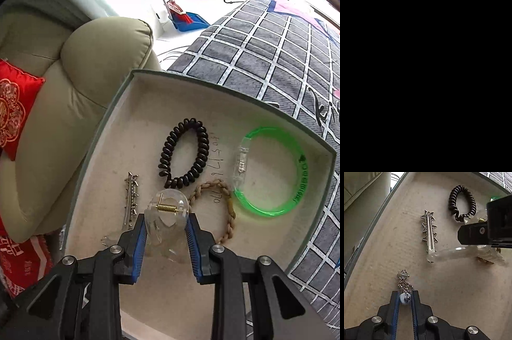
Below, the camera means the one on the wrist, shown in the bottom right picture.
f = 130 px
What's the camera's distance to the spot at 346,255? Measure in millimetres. 516 mm
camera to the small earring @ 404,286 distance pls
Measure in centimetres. 12.8 cm
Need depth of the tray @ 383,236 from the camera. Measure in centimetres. 13.6 cm
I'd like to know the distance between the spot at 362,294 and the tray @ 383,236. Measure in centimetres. 6.9 cm
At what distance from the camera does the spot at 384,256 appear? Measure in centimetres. 13.2 cm
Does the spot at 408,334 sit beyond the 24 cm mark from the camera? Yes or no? No
